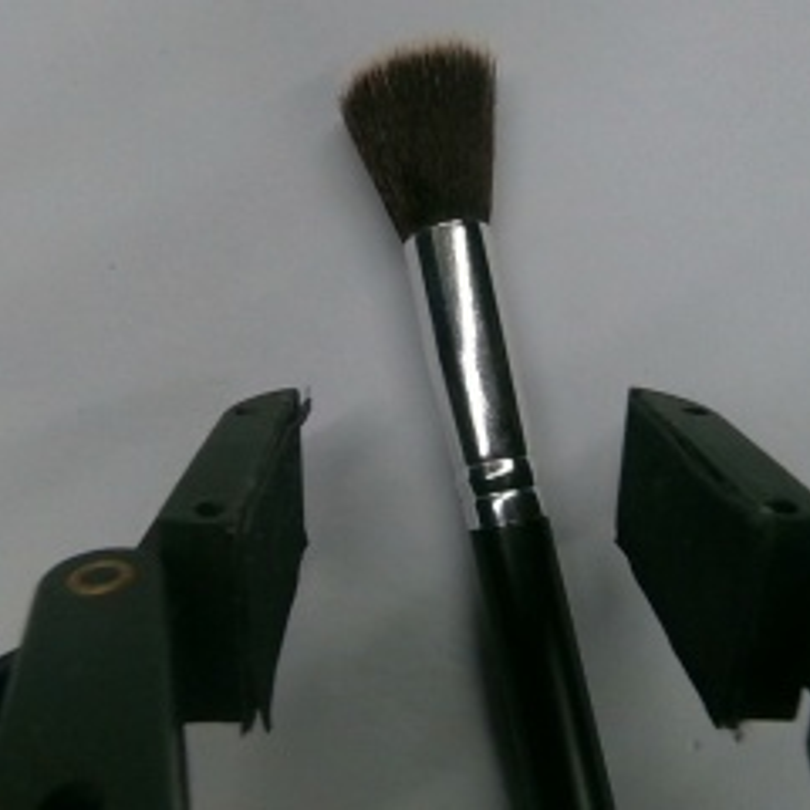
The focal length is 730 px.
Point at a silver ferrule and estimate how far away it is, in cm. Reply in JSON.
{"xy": [450, 248], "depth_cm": 11.5}
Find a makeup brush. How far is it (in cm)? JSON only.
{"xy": [416, 102], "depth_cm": 10.9}
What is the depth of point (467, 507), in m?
0.111
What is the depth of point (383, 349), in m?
0.119
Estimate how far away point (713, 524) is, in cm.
7.3
